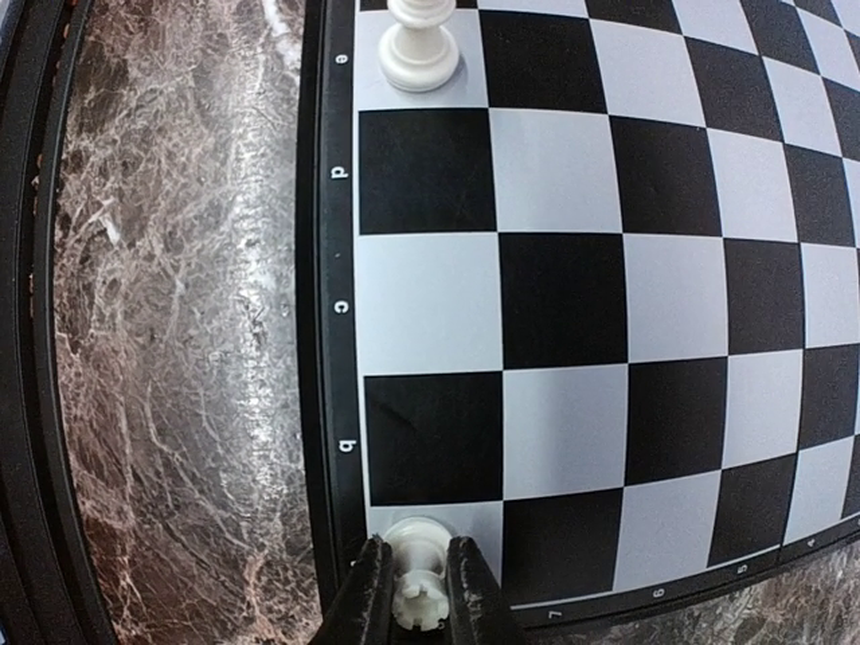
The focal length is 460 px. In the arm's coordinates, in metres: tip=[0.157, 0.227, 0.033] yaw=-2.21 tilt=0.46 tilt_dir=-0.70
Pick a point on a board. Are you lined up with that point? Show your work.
Board: pixel (586, 329)
Going straight down, the gripper lands at: (418, 539)
Offset right in the picture ≈ 0.040 m
Offset up in the picture ≈ 0.051 m
Picture right, in the arm's axes = (cos(yaw), sin(yaw)) = (cos(-2.21), sin(-2.21)) = (-0.597, -0.803)
Picture up, in the arm's axes = (-sin(yaw), cos(yaw)) = (0.803, -0.597)
Move = offset right * picture right + offset up * picture up = 0.040 * (-0.597, -0.803) + 0.051 * (0.803, -0.597) = (0.017, -0.063) m
Target = tip + move = (0.157, 0.227) + (0.017, -0.063) = (0.174, 0.164) m
Length of the move = sqrt(0.017^2 + (-0.063)^2) = 0.065 m
Lined up (within 0.02 m)? 0.065 >= 0.02, so no
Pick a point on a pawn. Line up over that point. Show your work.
Pawn: pixel (419, 53)
Going straight down, the gripper lands at: (418, 539)
Offset right in the picture ≈ 0.000 m
Offset up in the picture ≈ 0.112 m
Picture right, in the arm's axes = (cos(yaw), sin(yaw)) = (cos(-2.21), sin(-2.21)) = (-0.597, -0.803)
Picture up, in the arm's axes = (-sin(yaw), cos(yaw)) = (0.803, -0.597)
Move = offset right * picture right + offset up * picture up = 0.000 * (-0.597, -0.803) + 0.112 * (0.803, -0.597) = (0.090, -0.067) m
Target = tip + move = (0.157, 0.227) + (0.090, -0.067) = (0.247, 0.160) m
Length of the move = sqrt(0.090^2 + (-0.067)^2) = 0.112 m
Lined up before the move (within 0.02 m)? 0.112 >= 0.02, so no
